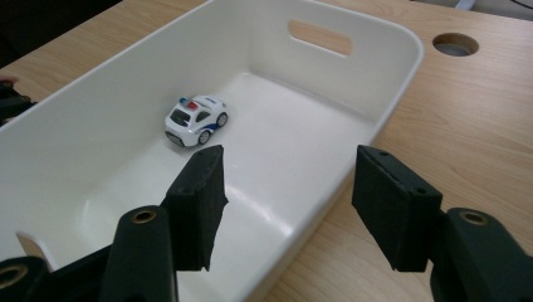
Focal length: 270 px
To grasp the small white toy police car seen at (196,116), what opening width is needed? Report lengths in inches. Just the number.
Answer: 1.7
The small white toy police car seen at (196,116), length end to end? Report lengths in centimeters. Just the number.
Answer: 6.0
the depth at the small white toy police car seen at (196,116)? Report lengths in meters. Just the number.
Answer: 0.257
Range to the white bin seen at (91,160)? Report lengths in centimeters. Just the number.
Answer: 23.8
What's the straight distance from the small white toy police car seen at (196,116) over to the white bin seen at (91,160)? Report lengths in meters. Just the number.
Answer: 0.099
